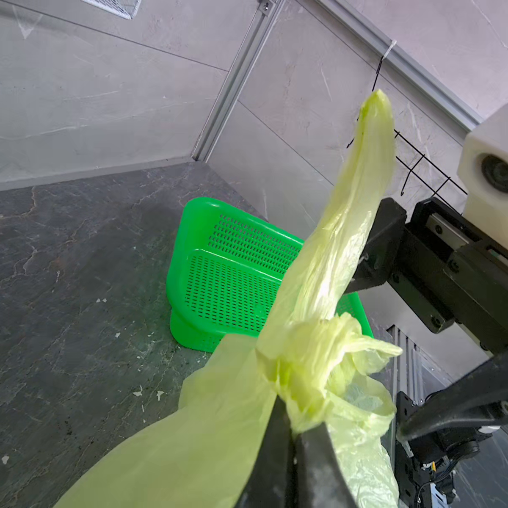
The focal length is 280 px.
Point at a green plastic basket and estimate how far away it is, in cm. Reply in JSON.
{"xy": [233, 255], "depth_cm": 57.9}
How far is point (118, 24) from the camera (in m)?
0.419
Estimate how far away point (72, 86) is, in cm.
41.9
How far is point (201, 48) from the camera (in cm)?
58.5
